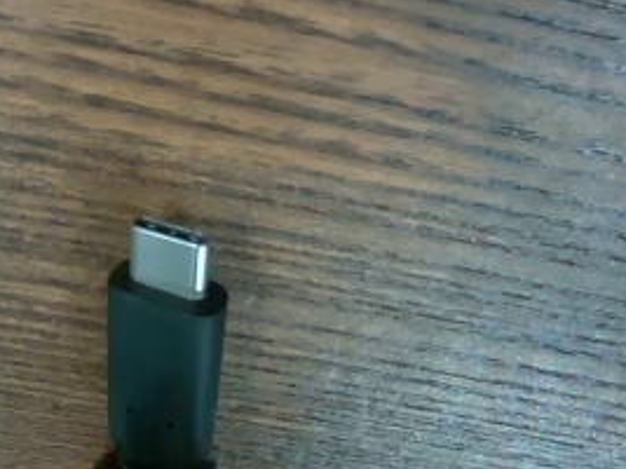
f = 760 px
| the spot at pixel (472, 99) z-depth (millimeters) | 80 |
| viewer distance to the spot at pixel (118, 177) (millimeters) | 76 |
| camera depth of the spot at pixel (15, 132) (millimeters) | 72 |
